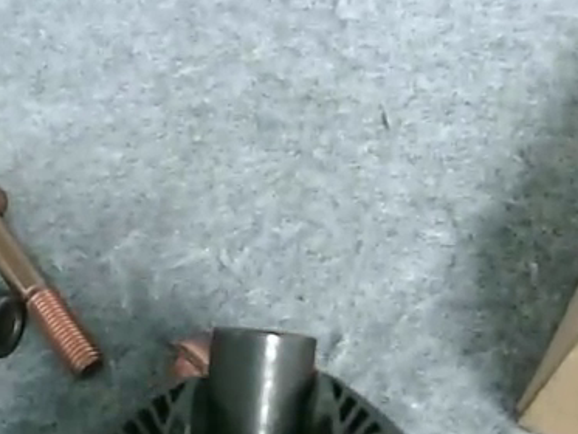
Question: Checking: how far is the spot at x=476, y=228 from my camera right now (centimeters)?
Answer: 21

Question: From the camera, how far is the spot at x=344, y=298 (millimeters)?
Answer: 200

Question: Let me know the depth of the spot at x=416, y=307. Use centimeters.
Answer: 20

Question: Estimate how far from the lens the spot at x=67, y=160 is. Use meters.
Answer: 0.23

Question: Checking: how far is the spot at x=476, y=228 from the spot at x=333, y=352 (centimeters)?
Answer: 6

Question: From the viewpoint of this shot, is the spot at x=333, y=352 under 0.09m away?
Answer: No

